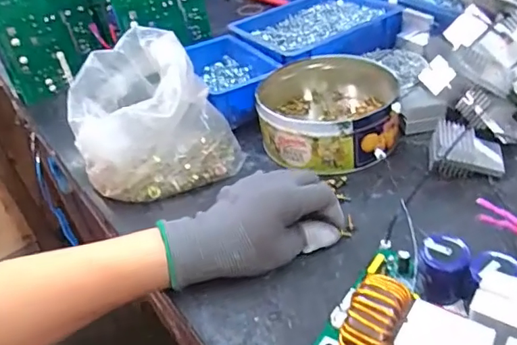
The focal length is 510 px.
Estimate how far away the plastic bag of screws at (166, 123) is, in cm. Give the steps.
Edge pixels: (131, 26), (220, 180)
Actual size ≈ 18.2 cm
Apparent size = sqrt((220 - 131)^2 + (180 - 26)^2) = 178 px
Distance = focal length * actual size / apparent size = 510 * 18.2 / 178 = 52.1 cm
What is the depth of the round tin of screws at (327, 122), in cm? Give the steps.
Edge pixels: (255, 110), (399, 110)
Actual size ≈ 15.7 cm
Apparent size = 399 - 255 = 144 px
Distance = focal length * actual size / apparent size = 510 * 15.7 / 144 = 55.6 cm
